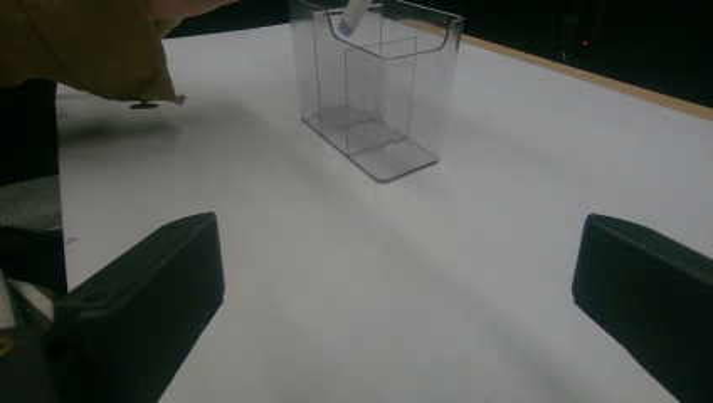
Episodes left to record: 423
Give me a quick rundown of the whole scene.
A clear, divided plastic holder stands on a white tabletop, with a pale object poking into its top. Two dark gripper jaws come in from the lower left and right, and a brownish sleeve reaches in at the upper left. The background beyond the table is mostly dark.
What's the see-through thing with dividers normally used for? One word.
Storage
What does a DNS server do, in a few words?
Translates domain names to IP addresses
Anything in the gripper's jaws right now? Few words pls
Nothing, jaws are open
Find the depth of the organizer at column 379, row 88. (in inches) A rough figure will do.
The camera is 8 inches from the organizer at column 379, row 88.
If I'm looking through this camera, how far away is point column 318, row 195 in inches? A rough figure will do.
Roughly 10 inches from the viewpoint.
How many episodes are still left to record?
There are 423 episodes left to record.
